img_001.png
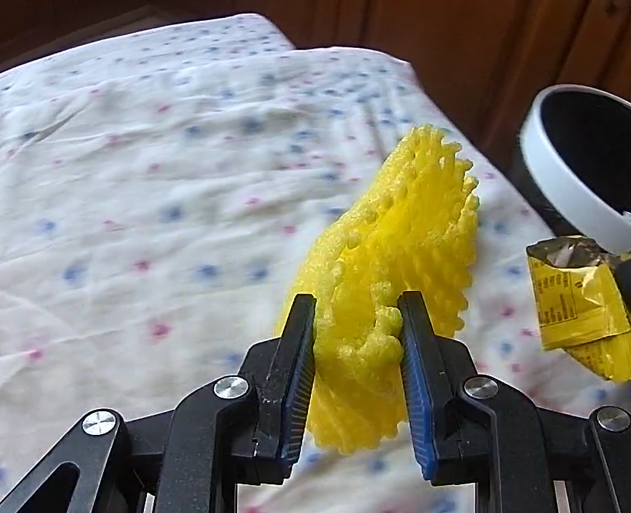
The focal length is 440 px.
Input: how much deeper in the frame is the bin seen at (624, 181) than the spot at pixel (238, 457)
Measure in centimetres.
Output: approx. 29.1 cm
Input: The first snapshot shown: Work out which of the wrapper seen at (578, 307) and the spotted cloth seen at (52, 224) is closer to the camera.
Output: the wrapper
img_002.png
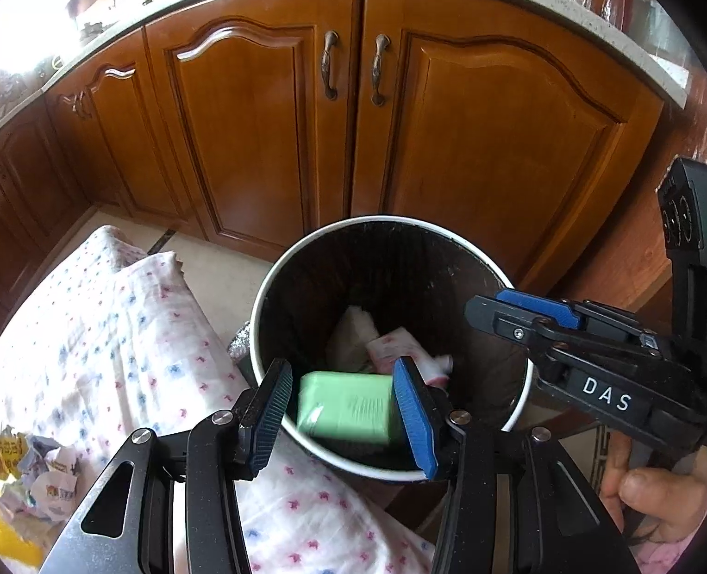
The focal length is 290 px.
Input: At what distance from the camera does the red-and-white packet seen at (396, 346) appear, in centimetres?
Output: approx. 28.1 cm
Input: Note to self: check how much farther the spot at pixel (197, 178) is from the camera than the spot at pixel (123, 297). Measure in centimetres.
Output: approx. 38.8 cm
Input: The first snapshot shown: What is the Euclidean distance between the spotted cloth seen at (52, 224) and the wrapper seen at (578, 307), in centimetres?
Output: approx. 27.4 cm
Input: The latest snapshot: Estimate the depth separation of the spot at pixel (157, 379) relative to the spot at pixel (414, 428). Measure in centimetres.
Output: approx. 8.2 cm
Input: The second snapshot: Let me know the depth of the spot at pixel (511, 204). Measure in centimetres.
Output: approx. 39.7 cm
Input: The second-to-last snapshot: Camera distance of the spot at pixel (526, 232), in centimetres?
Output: approx. 25.1 cm
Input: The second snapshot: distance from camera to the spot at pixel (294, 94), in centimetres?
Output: approx. 36.4 cm
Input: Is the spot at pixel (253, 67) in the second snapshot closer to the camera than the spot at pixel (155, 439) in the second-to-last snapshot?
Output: no
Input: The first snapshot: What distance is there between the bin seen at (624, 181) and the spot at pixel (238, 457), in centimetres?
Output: approx. 44.8 cm
